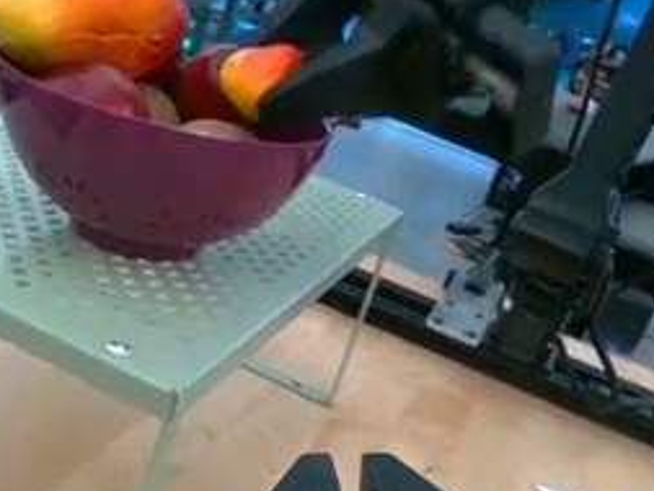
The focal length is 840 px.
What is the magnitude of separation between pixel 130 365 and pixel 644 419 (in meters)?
0.557

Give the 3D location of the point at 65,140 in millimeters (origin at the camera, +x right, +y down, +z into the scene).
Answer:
(-100, -40, 318)

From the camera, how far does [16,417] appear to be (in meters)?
0.475

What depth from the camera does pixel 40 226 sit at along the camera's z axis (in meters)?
0.365

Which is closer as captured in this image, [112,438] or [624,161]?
[112,438]

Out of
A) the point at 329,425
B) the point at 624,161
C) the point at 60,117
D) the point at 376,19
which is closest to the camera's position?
the point at 60,117

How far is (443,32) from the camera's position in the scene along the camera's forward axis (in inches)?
14.08

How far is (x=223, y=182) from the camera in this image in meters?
0.328

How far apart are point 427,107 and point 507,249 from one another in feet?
1.203

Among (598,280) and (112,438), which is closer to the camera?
(112,438)

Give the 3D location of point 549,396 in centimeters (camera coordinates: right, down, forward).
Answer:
(19.1, 13.2, 72.9)

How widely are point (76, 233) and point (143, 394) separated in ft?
0.392

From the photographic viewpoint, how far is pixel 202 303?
0.341 metres

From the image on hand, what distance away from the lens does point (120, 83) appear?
0.336 meters

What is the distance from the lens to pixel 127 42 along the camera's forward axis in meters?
0.361

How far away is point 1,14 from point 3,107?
3.5cm

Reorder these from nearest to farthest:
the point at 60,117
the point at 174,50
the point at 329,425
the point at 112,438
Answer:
the point at 60,117
the point at 174,50
the point at 112,438
the point at 329,425

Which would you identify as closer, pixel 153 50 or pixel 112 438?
pixel 153 50

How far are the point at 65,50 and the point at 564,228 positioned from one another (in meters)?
0.470

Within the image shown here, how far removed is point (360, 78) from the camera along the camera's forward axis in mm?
368

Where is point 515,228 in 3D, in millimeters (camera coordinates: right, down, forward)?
(154, -12, 709)

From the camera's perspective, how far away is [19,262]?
0.328 metres

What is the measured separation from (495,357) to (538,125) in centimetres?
41.9
